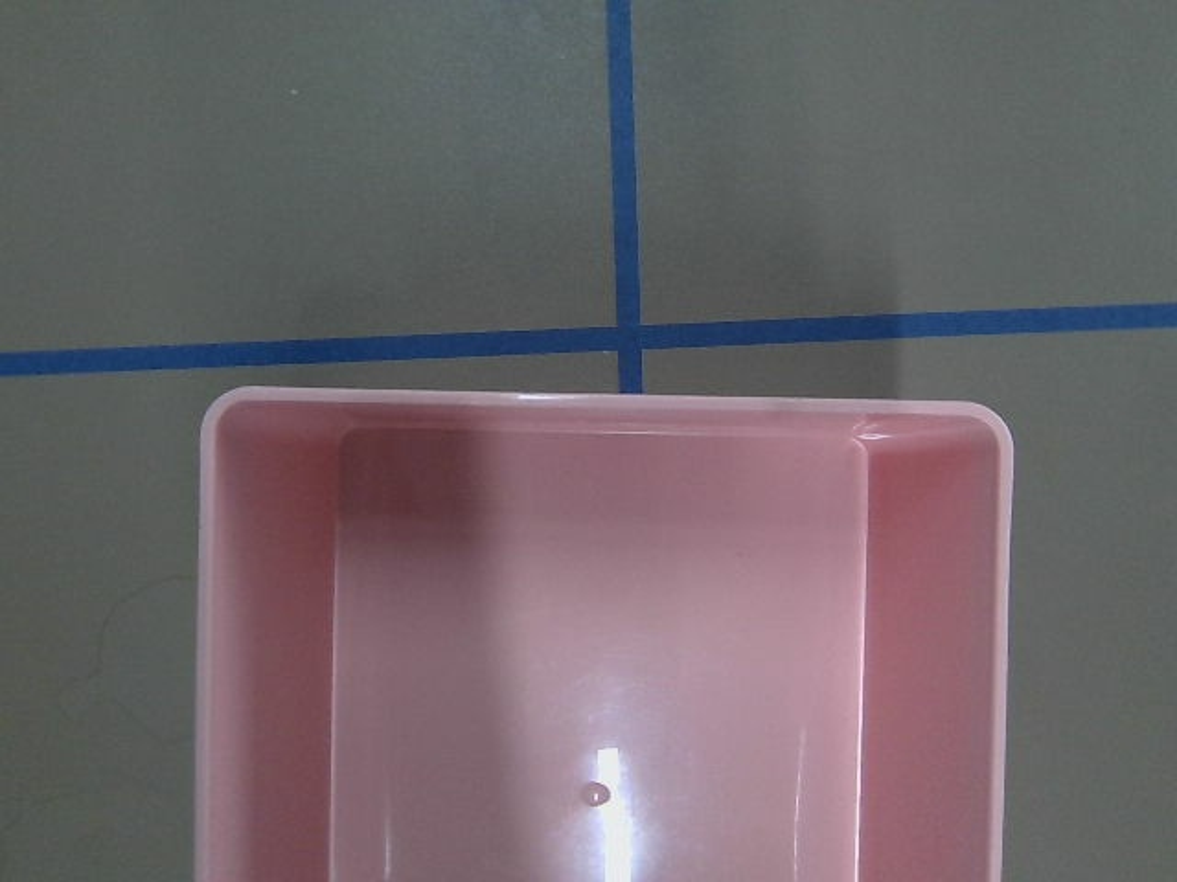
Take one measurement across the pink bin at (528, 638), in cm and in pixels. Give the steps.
Physical size ≈ 24.2 cm
Edges: (201, 634), (1004, 645)
Size in the image = sqrt((1004 - 201)^2 + (645 - 634)^2) = 803 px
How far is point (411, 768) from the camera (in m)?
0.35
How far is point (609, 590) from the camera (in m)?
0.35
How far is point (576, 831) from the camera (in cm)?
35.4
